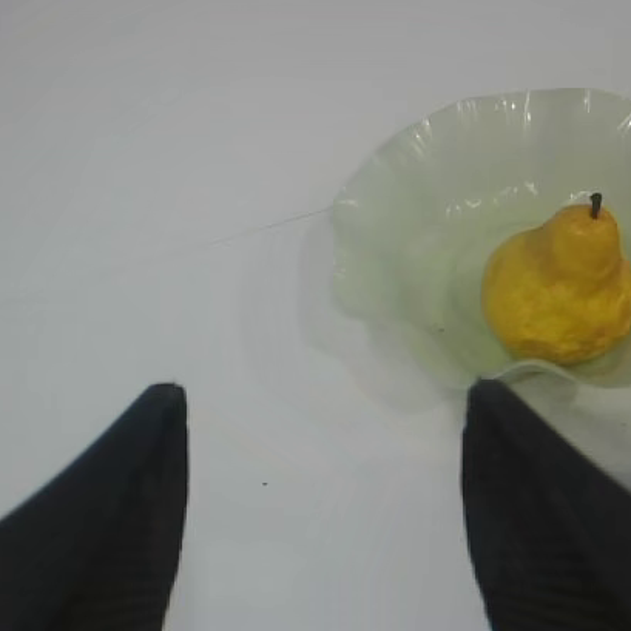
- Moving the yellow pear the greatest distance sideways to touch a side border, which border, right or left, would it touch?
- left
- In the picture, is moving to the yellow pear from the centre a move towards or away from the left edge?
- away from
